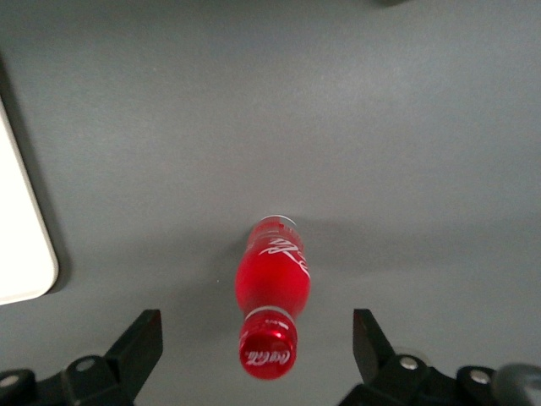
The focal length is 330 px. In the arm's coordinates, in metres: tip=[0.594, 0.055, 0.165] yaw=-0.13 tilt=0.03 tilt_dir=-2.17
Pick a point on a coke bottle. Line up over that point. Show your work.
Coke bottle: at (272, 292)
Going straight down, the gripper lands at: (254, 312)
Offset right in the picture ≈ 0.008 m
Offset up in the picture ≈ -0.002 m
Picture right, in the arm's axes = (cos(yaw), sin(yaw)) = (cos(-0.13), sin(-0.13)) = (0.992, -0.130)
Picture up, in the arm's axes = (-sin(yaw), cos(yaw)) = (0.130, 0.992)
Move = offset right × picture right + offset up × picture up = 0.008 × (0.992, -0.130) + (-0.002) × (0.130, 0.992) = (0.008, -0.003) m
Target = tip + move = (0.594, 0.055) + (0.008, -0.003) = (0.602, 0.052) m
Length of the move = √(0.008² + (-0.003)²) = 0.009 m
Already lined up (within 0.02 m)? 0.009 < 0.02, so yes
